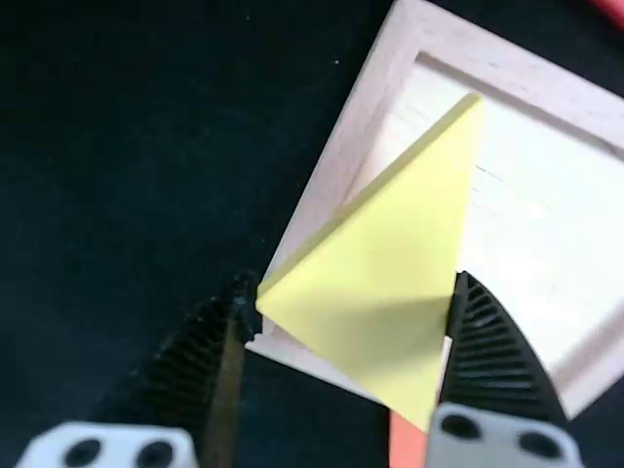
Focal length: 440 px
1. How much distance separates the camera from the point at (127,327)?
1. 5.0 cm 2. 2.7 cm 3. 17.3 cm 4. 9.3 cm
3
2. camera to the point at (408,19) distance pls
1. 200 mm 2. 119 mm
2
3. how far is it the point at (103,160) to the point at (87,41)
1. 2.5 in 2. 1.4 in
2
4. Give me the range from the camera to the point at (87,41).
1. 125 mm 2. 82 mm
1
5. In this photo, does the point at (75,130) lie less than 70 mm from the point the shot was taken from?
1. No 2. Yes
1
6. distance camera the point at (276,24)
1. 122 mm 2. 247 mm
1
